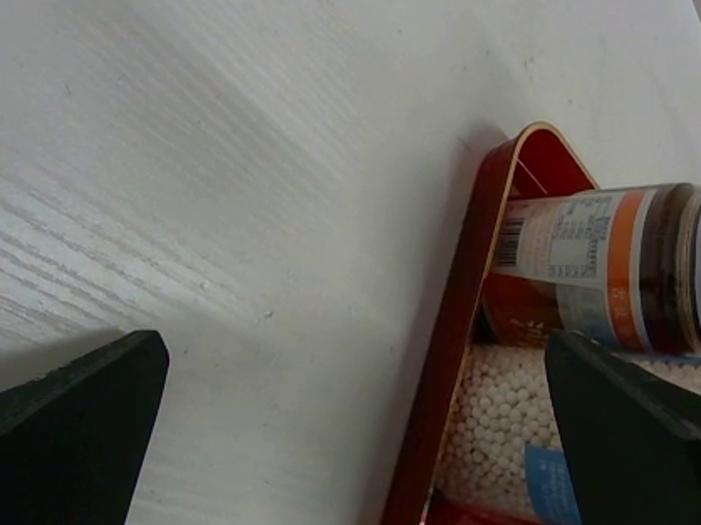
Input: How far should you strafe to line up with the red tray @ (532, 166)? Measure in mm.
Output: Right: 72mm.
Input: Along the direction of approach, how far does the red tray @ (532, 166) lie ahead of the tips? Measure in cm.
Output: Around 12.9cm.
